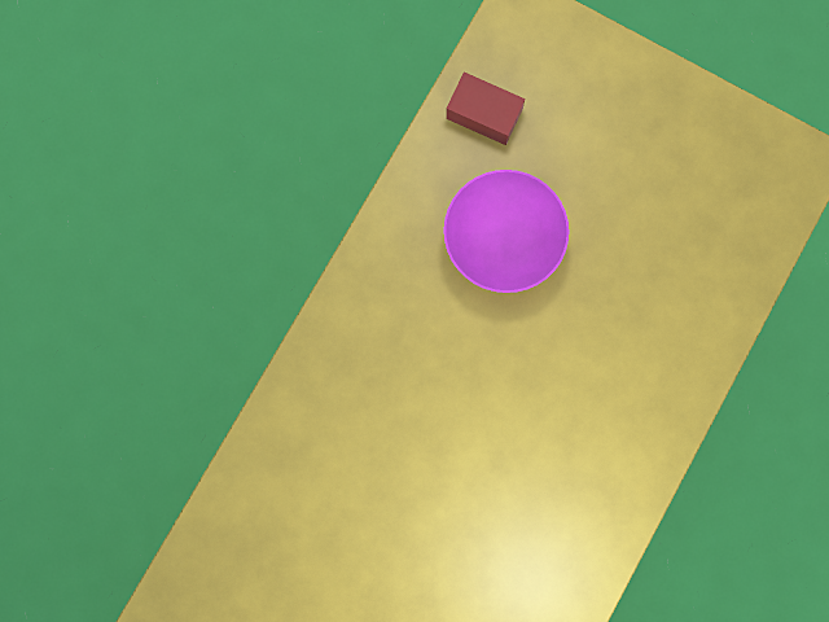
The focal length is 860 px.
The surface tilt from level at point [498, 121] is 1°.
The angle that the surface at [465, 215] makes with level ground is 46°.
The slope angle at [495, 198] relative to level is 40°.
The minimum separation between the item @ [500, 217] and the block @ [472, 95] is 0.049 meters.
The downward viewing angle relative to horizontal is 83°.
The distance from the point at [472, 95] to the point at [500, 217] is 0.167 meters.
